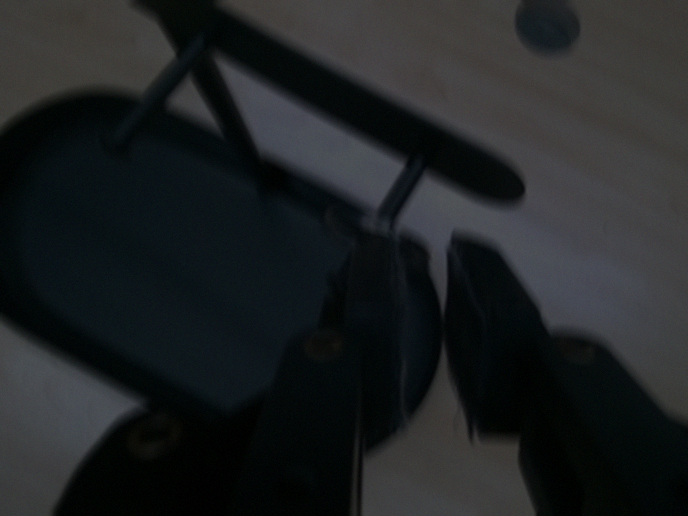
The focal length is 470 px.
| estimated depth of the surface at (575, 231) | 303 millimeters |
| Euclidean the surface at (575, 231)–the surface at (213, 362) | 249 millimeters |
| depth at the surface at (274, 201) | 310 millimeters |
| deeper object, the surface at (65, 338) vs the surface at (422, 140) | the surface at (65, 338) |
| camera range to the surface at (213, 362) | 292 millimeters |
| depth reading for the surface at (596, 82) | 323 millimeters |
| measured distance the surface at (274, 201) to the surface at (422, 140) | 210 millimeters |
